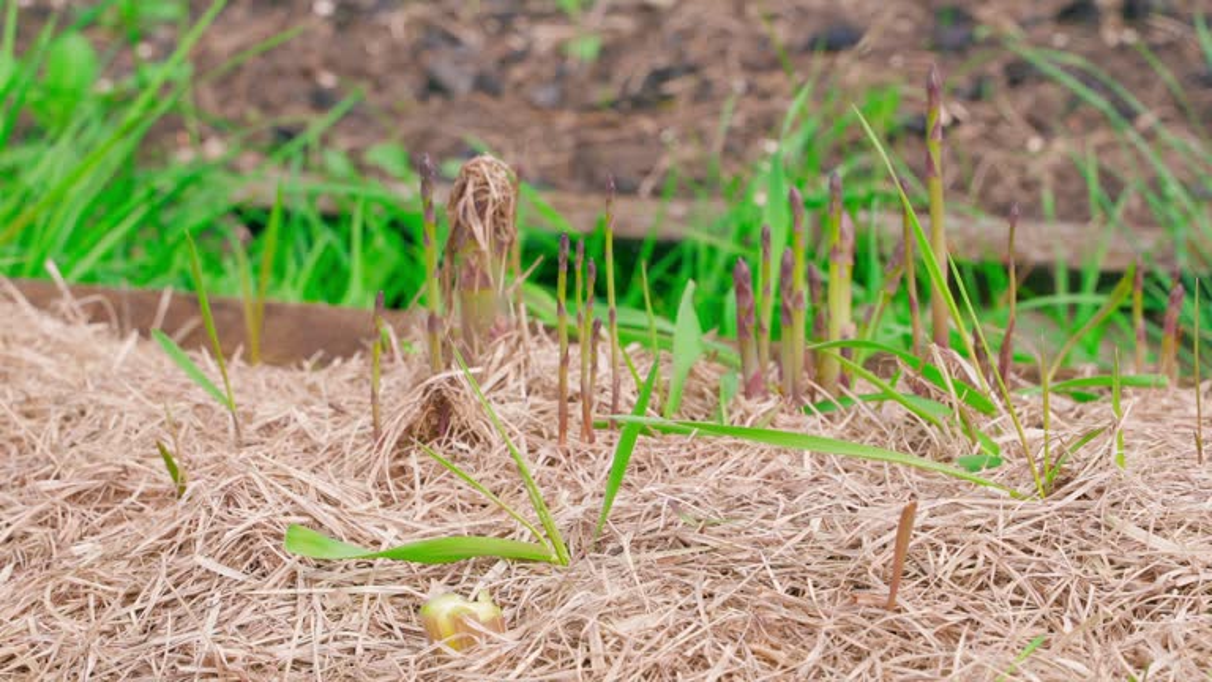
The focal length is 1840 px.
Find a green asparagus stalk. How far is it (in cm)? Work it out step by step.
Position in the image: (936, 201)
Edges: (933, 65), (942, 346)
Apparent span = sqrt((942 - 933)**2 + (346 - 65)**2) = 281 px
Physical span ~ 18.2 cm
Distance = focal length * physical span / apparent span = 1840 * 18.2 / 281 = 119.2 cm
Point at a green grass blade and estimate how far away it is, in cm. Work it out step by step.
Position in the image: (815, 445)
Edges: (622, 417), (1020, 496)
Apparent span = sqrt((1020 - 622)**2 + (496 - 417)**2) = 406 px
Physical span ~ 23.3 cm
Distance = focal length * physical span / apparent span = 1840 * 23.3 / 406 = 105.6 cm
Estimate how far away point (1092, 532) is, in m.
1.066
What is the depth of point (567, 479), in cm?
117.7
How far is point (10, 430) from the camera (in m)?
1.310
